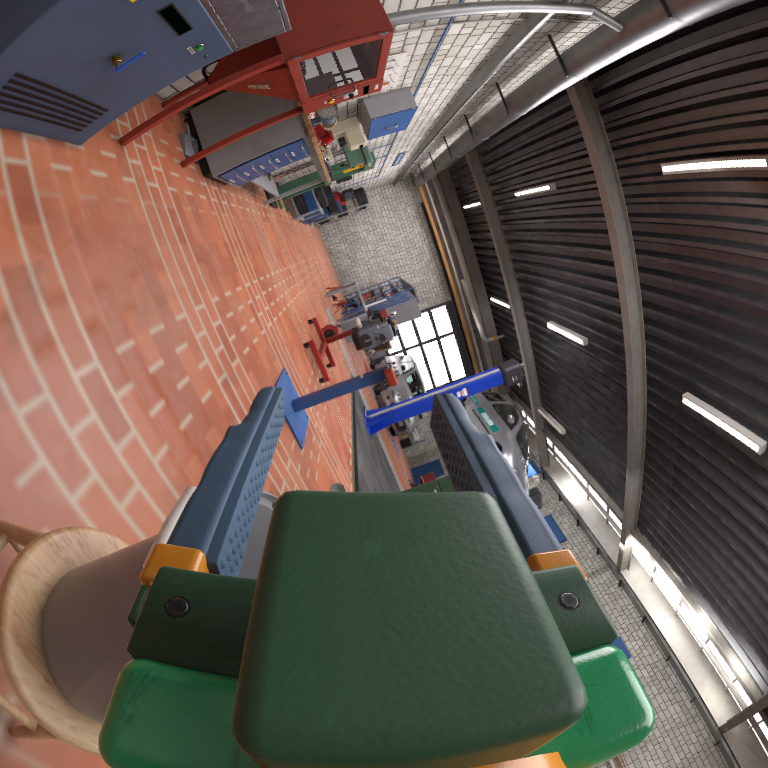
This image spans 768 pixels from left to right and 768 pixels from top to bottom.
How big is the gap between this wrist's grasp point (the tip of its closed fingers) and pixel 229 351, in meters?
2.062

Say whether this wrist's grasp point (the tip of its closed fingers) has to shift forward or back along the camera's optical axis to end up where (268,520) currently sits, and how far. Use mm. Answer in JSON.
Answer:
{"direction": "forward", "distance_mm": 196}

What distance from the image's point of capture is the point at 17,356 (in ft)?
2.019

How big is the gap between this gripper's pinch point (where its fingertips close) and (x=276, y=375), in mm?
2694

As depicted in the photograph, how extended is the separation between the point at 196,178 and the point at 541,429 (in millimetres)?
11804

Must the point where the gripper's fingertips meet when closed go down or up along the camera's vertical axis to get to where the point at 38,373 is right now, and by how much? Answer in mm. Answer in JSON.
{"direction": "up", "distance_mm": 38}

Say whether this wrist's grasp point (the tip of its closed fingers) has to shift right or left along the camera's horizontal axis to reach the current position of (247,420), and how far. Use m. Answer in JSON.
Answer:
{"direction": "left", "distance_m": 0.038}

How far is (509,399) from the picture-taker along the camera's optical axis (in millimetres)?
14604

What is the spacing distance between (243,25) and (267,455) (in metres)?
1.407

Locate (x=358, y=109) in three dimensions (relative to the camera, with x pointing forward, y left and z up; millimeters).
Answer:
(3626, 303, 3261)

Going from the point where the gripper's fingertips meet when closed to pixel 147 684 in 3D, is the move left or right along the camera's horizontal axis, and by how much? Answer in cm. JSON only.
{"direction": "left", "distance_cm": 2.1}

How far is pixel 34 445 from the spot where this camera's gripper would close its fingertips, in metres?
0.947

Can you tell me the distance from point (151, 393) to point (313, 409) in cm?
230.5

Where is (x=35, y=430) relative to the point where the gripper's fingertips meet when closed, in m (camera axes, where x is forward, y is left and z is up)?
(0.461, 0.836, -0.103)

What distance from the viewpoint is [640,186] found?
383.9 centimetres

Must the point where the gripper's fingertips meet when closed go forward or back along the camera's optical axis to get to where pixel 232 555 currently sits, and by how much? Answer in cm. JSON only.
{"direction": "back", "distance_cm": 8.9}

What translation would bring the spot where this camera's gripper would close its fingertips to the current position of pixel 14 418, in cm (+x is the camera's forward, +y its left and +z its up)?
(40.2, 85.1, -7.0)

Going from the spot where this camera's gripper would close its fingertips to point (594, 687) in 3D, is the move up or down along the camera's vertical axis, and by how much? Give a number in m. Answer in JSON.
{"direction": "down", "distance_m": 0.035}

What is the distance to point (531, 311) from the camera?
31.283 feet

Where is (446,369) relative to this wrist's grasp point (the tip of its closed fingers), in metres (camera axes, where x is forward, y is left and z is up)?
(14.347, -2.453, 0.577)
